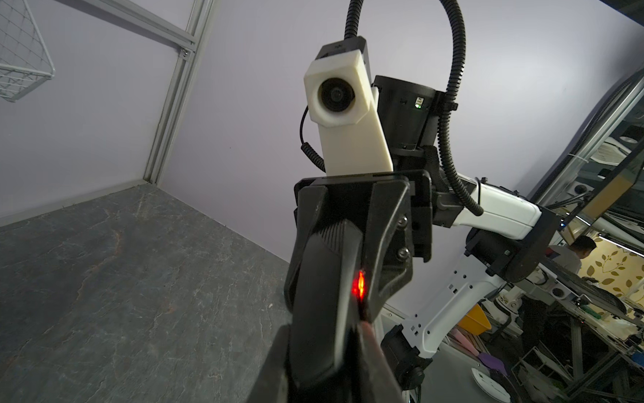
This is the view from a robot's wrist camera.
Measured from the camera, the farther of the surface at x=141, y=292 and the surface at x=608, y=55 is the surface at x=608, y=55.
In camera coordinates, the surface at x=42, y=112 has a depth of 42.0 cm.
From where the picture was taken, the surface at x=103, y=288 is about 40.6 cm away.
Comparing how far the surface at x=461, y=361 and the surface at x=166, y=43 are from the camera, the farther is the surface at x=461, y=361.
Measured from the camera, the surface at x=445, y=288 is 44.5 cm away.
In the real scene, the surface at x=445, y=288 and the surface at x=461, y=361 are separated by 50.1 cm, point to point.
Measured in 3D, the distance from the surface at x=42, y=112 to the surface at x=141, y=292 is 34.1 cm.
